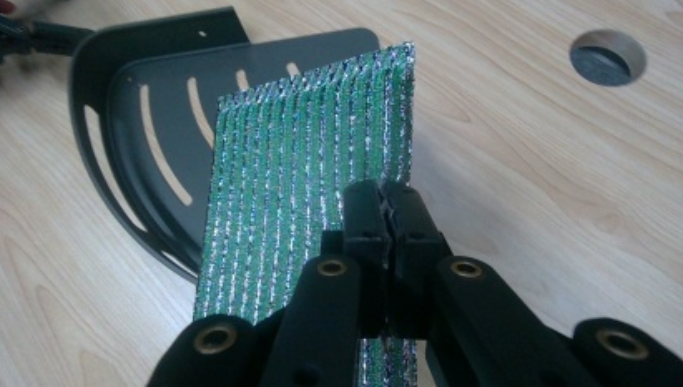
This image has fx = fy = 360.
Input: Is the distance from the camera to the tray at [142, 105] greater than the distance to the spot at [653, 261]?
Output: yes
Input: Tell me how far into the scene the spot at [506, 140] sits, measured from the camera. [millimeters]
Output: approximately 243mm
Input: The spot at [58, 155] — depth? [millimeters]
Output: approximately 280mm
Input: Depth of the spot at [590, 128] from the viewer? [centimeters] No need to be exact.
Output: approximately 24cm
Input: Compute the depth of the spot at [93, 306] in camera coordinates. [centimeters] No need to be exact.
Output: approximately 24cm
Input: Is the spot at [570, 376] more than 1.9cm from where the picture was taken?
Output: yes
